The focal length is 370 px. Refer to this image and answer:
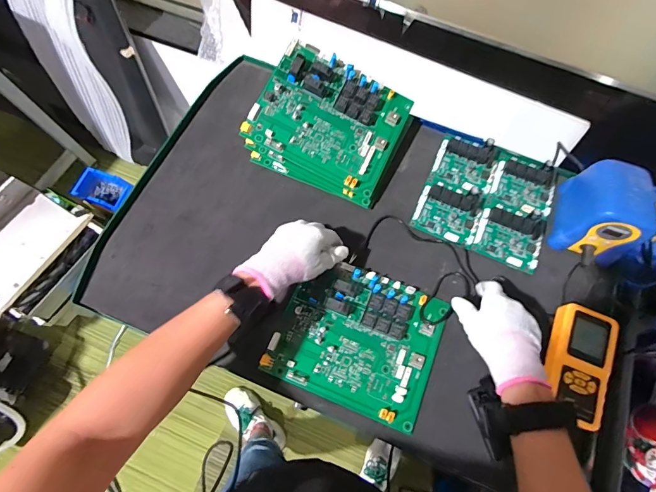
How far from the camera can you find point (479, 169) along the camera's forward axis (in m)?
0.563

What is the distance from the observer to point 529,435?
0.321m

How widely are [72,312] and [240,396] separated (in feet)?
1.838

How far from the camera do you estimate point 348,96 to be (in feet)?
1.748

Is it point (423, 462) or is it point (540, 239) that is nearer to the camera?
point (540, 239)

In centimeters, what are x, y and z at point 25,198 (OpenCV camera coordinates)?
(-82.2, -12.9, 106.0)

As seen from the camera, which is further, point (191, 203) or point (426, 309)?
point (191, 203)

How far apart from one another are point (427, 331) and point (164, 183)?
438 mm

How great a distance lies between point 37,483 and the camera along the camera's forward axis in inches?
10.06

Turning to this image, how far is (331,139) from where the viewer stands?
532 millimetres

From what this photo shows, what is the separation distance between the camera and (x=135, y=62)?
3.870 feet

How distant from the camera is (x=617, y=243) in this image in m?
0.455

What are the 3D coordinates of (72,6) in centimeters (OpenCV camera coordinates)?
(-67.9, -64.2, 102.9)

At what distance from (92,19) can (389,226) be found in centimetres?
110.1

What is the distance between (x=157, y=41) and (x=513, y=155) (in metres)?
1.145

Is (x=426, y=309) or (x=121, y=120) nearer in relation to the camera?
(x=426, y=309)

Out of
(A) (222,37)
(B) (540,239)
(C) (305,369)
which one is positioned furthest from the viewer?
(A) (222,37)

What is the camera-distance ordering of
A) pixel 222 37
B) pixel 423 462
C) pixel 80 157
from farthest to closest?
pixel 80 157 > pixel 423 462 > pixel 222 37

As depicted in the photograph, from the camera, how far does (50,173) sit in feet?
4.822

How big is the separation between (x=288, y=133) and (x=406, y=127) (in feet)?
0.600

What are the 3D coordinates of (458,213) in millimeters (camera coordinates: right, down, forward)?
(196, -49, 538)

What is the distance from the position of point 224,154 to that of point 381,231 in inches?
10.56

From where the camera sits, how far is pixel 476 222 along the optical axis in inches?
20.90
